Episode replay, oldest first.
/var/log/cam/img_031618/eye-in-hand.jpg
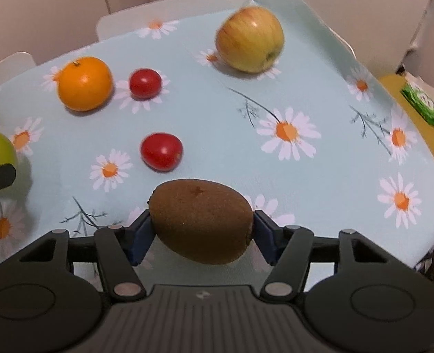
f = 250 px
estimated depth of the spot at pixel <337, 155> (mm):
215
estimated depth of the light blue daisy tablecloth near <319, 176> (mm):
206
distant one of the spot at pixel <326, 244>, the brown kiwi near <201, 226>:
brown kiwi near <201, 226>
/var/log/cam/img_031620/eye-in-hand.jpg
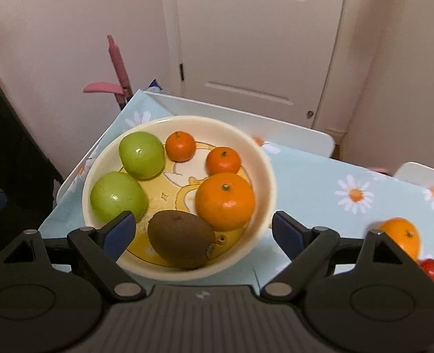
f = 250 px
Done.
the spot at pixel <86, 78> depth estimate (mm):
765
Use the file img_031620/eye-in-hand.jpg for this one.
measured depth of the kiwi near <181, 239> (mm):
209
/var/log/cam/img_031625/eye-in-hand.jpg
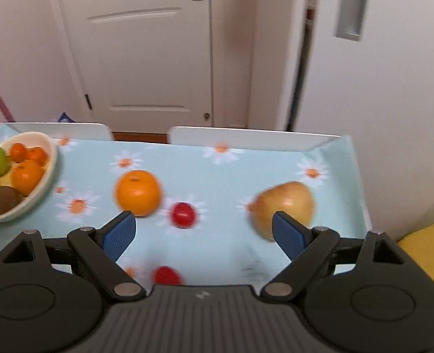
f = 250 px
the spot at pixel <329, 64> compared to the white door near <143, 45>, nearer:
spot at pixel <329, 64>
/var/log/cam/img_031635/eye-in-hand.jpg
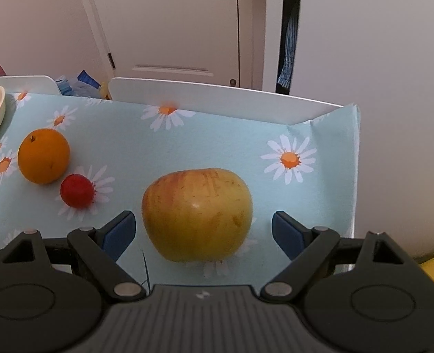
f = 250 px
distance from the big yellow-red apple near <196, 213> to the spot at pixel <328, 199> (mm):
111
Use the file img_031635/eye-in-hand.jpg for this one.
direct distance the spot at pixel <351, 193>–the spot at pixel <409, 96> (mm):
209
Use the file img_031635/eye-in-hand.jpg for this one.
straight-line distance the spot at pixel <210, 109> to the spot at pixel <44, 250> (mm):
226
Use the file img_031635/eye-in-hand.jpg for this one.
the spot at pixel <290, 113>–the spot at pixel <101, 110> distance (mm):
223
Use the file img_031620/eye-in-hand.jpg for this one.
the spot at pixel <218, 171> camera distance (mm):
273
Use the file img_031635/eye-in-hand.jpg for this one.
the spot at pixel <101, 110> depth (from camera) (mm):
287
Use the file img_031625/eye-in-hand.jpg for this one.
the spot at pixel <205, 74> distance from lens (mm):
1214
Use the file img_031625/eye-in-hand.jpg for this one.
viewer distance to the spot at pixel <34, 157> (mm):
344
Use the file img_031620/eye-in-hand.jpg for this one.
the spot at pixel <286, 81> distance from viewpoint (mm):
1162
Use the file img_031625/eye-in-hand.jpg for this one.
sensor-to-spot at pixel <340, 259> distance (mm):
87
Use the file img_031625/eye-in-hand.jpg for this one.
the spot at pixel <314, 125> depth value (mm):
445
